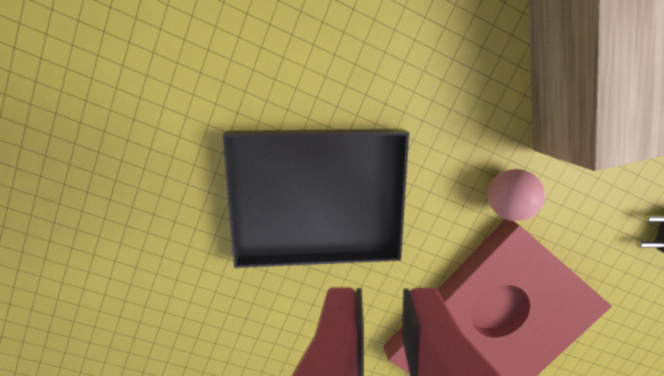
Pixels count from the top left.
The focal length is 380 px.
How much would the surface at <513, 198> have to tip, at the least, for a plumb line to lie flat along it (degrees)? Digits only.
53
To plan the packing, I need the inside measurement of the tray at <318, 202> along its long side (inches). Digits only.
4
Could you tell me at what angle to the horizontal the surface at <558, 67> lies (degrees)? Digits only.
90
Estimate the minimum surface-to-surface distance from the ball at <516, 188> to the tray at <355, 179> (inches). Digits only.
2
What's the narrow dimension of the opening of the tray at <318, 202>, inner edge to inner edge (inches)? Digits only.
3
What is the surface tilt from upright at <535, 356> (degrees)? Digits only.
90
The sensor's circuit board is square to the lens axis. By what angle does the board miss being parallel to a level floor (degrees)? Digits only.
18
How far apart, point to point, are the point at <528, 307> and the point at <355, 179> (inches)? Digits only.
6
